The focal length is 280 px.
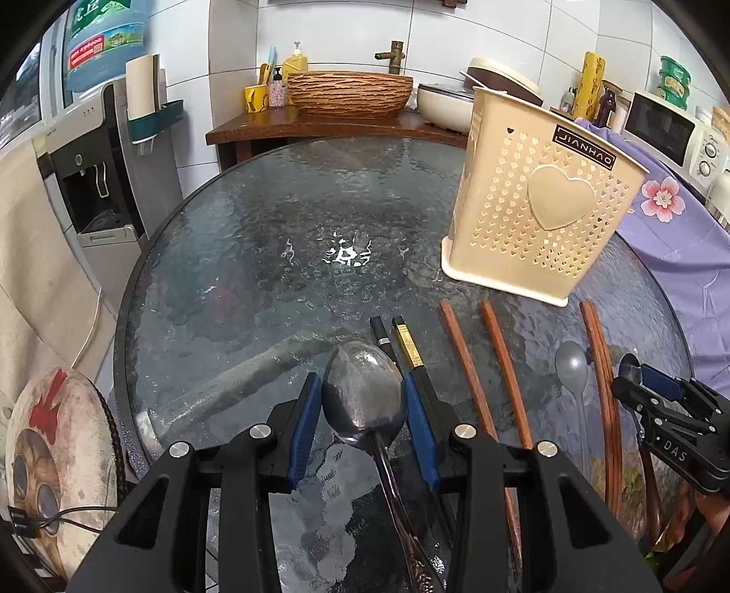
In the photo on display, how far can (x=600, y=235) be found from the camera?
6.29 inches

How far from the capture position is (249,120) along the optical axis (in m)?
0.671

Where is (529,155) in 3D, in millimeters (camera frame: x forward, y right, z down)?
(138, 106, -98)

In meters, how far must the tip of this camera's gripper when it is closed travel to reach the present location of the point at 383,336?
0.054

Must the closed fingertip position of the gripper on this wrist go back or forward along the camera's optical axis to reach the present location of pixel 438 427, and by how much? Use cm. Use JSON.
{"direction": "back", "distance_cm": 4.9}

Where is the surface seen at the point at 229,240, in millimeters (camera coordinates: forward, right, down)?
(252, -135, -67)

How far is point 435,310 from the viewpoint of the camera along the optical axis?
8.23 inches

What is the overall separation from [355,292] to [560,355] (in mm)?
173

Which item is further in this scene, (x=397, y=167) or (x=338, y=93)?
(x=338, y=93)

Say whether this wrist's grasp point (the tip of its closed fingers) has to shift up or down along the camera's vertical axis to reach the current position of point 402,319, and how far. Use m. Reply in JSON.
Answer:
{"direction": "up", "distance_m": 0.026}

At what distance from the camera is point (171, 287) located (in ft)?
0.674

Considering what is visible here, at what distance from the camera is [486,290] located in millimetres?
229

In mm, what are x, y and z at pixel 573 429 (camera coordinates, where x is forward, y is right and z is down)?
(145, 150, 88)

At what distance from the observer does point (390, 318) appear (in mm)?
202

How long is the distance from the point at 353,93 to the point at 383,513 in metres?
0.804

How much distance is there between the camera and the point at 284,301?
20.4 centimetres

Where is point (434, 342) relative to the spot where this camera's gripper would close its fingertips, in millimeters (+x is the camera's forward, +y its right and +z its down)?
(59, 49, -10)

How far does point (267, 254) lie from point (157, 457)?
0.189m

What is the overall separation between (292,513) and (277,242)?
0.734ft

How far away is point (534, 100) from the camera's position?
663 mm

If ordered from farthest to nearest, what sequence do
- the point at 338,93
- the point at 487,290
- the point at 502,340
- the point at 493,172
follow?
the point at 338,93 > the point at 487,290 > the point at 502,340 > the point at 493,172

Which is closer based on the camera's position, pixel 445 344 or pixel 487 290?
pixel 445 344

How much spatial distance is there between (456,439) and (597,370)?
204 millimetres

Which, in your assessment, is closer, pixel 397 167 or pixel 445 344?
pixel 445 344

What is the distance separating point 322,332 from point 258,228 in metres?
0.149

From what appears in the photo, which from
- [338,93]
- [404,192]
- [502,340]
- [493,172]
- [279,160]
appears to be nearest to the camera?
[493,172]

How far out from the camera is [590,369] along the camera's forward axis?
180mm
